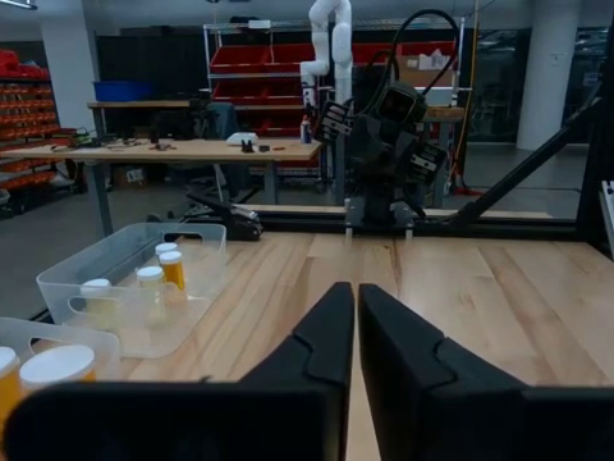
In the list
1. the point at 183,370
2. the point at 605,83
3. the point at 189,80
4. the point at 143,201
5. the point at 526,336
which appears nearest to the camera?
the point at 183,370

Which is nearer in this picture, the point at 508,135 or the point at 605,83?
the point at 605,83

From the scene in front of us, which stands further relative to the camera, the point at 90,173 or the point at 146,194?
the point at 146,194

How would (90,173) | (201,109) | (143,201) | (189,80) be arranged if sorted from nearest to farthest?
1. (90,173)
2. (201,109)
3. (143,201)
4. (189,80)

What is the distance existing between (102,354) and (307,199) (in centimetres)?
301.9

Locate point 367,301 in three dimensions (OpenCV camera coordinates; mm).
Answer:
(14, 16, 93)

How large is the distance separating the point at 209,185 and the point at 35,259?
132.8cm

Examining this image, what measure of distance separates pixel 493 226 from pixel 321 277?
0.350 m

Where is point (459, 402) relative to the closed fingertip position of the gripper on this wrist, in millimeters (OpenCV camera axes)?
(4, 1, -59)

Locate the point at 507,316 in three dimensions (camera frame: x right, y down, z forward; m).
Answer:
(0.237, 0.102, 0.478)

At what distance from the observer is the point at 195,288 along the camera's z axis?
0.557 metres

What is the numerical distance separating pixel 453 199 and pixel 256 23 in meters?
2.599

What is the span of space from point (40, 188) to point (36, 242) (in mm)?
1344

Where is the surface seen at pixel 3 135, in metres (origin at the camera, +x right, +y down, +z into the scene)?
(-2.749, -0.863, 3.840)

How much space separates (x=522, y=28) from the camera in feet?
14.623

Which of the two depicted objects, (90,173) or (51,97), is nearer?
(90,173)

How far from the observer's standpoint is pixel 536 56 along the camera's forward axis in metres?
4.452

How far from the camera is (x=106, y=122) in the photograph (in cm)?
385.9

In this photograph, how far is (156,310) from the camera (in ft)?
1.382

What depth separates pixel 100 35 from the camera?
4.617m

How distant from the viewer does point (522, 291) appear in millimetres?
536

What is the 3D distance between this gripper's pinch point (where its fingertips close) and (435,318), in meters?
0.403

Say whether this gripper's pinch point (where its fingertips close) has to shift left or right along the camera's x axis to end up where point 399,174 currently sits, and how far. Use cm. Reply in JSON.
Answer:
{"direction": "right", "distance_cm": 11.7}

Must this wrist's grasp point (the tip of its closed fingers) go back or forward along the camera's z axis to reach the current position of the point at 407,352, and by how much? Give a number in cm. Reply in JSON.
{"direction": "back", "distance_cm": 4.0}

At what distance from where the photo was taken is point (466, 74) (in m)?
3.687

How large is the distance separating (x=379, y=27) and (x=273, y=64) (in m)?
1.049

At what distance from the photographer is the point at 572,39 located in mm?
4300
